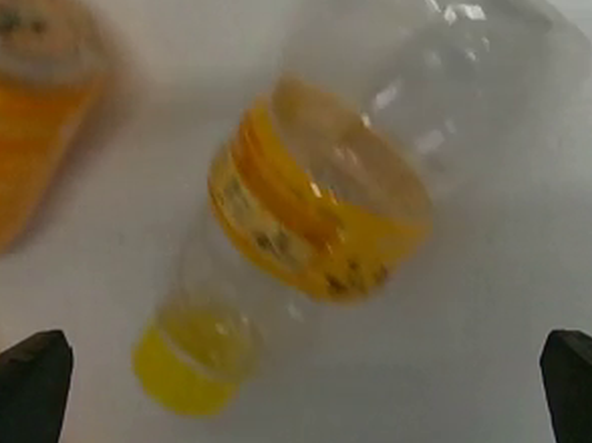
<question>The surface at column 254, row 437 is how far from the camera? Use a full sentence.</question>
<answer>Seen from the camera, the surface at column 254, row 437 lies at a depth of 256 mm.</answer>
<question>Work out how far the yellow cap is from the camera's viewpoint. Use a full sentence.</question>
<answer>The yellow cap lies at roughly 221 mm from the camera.</answer>
